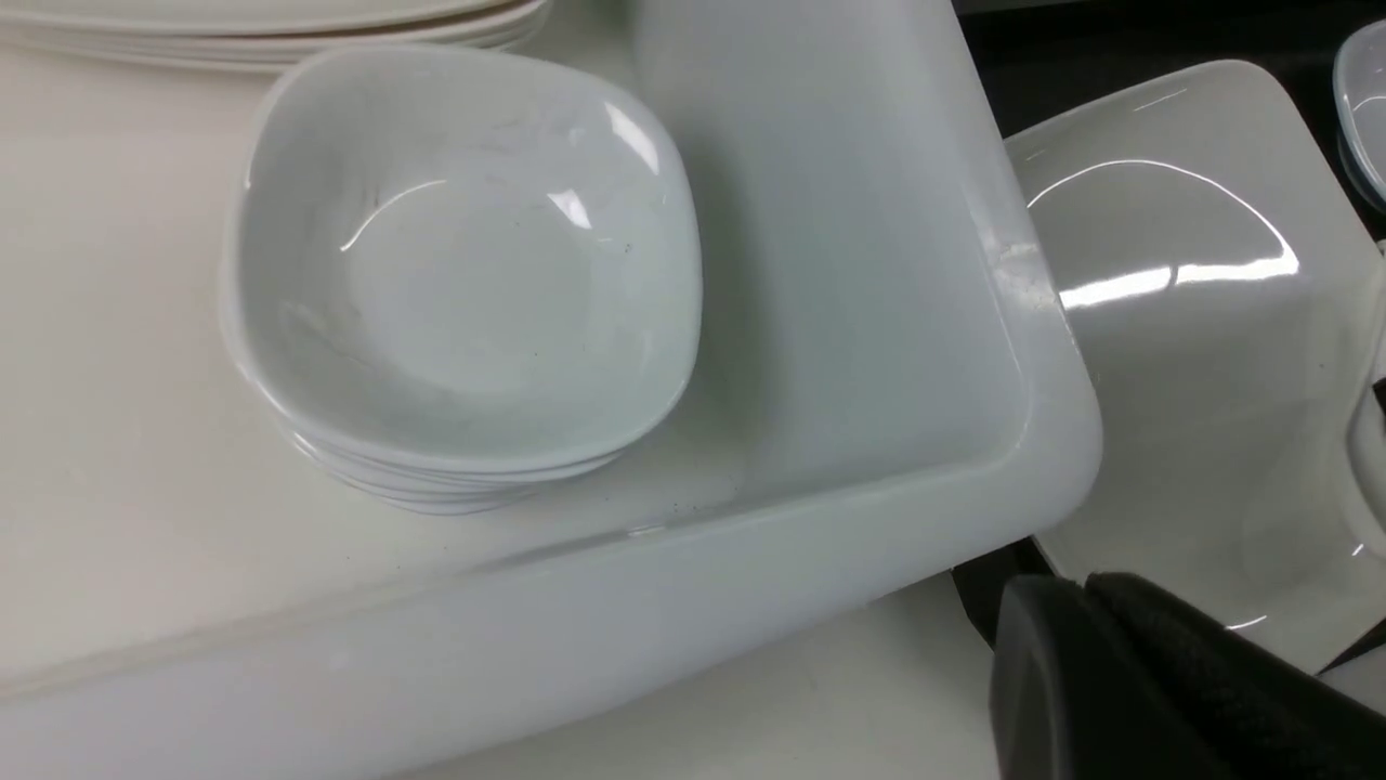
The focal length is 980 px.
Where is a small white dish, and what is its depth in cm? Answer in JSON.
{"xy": [463, 272], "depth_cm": 28.2}
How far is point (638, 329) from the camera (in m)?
0.28
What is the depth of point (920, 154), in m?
0.24
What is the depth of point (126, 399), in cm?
30.1
